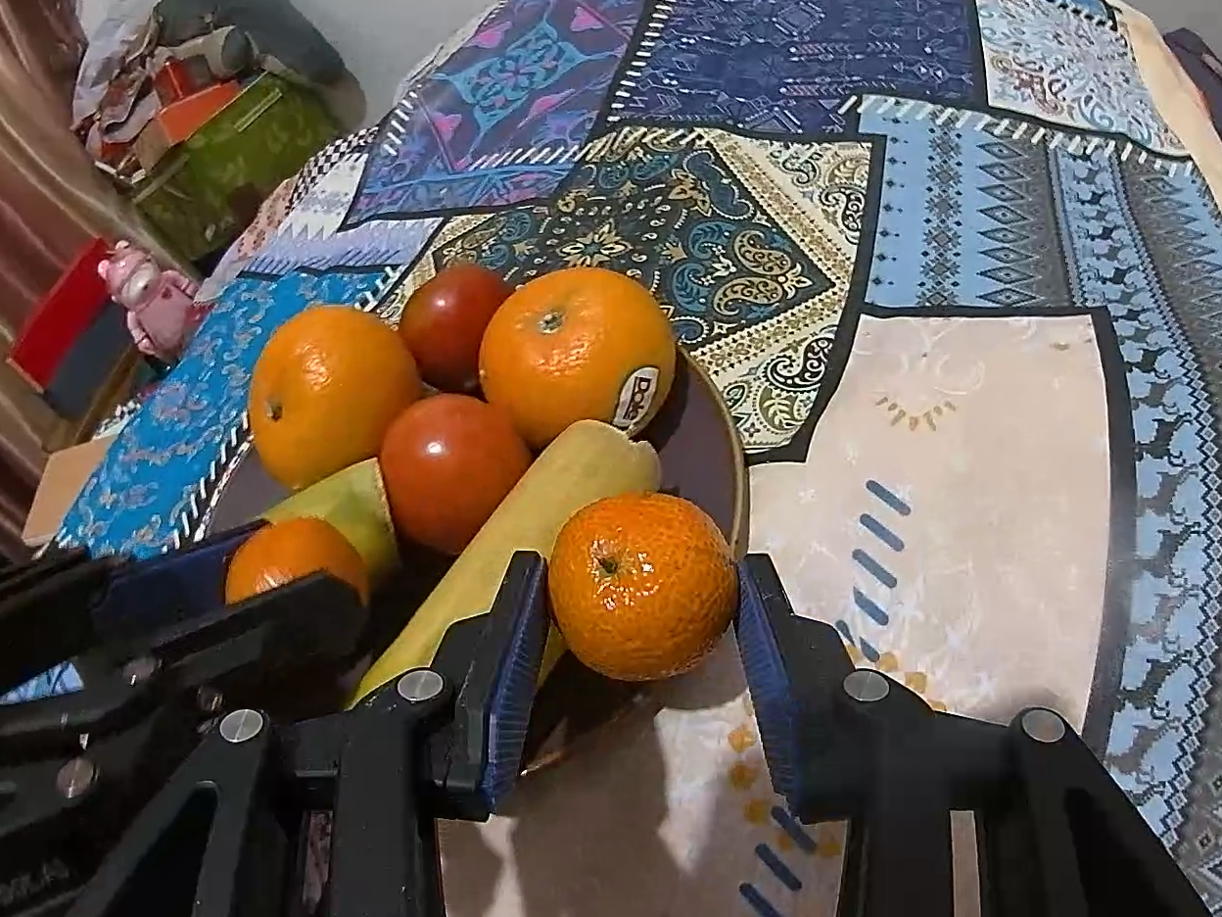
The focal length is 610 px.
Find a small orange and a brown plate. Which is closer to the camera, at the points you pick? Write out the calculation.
Small orange: pixel (644, 588), depth ≈ 10.2 cm
Brown plate: pixel (693, 437), depth ≈ 18.6 cm
Comparison: 10.2 < 18.6
Answer: small orange
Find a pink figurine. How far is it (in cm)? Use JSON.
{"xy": [155, 296], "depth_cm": 71.5}
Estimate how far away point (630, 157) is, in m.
0.287
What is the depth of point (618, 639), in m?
0.102
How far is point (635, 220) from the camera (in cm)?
26.4
